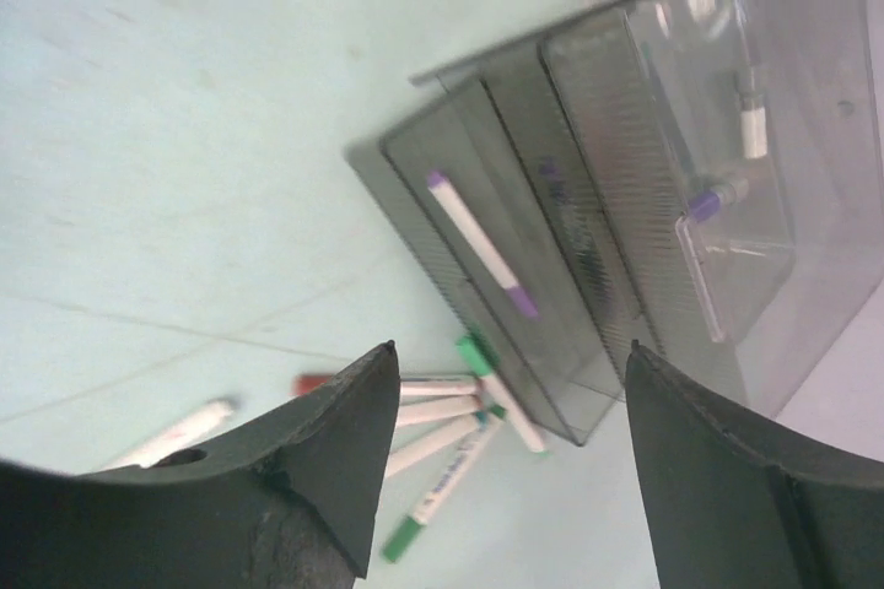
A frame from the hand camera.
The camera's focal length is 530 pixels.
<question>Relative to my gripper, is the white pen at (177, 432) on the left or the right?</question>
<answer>Left.</answer>
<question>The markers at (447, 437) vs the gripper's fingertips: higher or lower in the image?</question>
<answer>Lower.</answer>
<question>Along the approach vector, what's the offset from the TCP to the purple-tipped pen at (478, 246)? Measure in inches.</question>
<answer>6.2 inches.</answer>
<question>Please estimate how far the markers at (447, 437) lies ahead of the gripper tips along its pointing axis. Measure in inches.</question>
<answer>2.6 inches.</answer>
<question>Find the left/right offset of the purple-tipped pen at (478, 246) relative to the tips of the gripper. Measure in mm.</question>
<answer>23 millimetres left.</answer>
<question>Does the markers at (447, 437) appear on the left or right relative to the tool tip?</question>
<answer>Left.</answer>
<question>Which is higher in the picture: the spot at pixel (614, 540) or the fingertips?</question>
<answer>The fingertips.</answer>
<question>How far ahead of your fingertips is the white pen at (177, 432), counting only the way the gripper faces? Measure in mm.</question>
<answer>31 millimetres.</answer>
